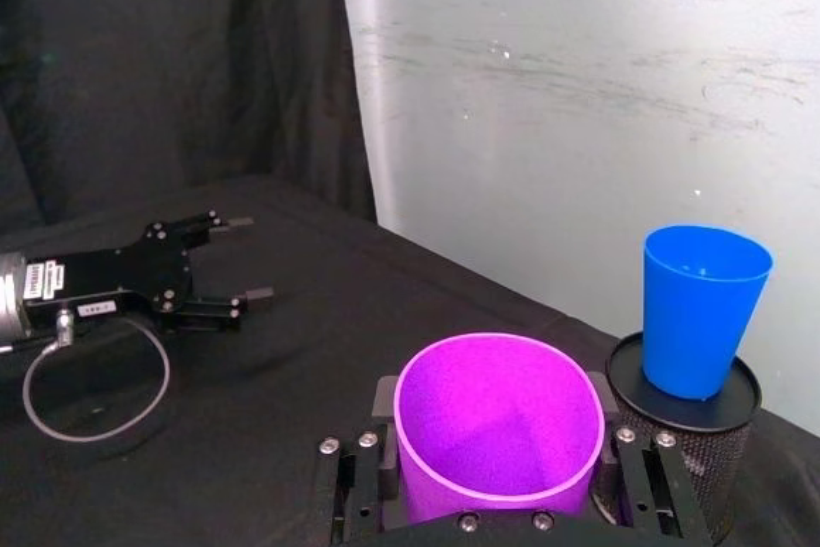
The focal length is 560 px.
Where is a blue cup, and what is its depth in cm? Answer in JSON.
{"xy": [709, 289], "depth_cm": 26.6}
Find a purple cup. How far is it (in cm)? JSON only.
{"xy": [498, 413], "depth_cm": 16.8}
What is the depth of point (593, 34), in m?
0.746
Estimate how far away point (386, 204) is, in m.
1.198
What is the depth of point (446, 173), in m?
1.038
